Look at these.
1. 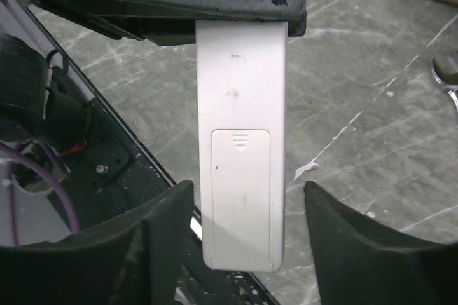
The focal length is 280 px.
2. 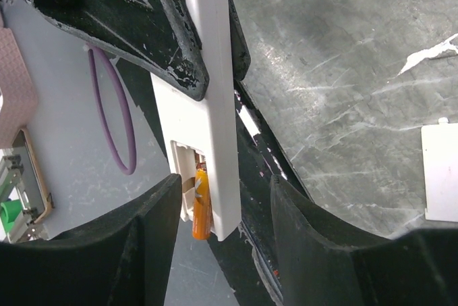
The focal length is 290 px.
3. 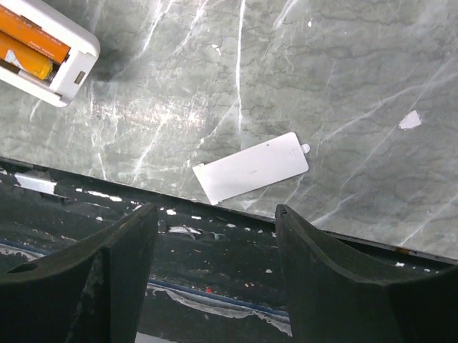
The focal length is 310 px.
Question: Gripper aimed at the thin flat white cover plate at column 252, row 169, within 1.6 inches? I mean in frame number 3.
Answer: yes

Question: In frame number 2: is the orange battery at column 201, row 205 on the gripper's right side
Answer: no

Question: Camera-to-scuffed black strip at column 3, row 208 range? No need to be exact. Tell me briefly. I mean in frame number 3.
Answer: 9 inches, roughly.

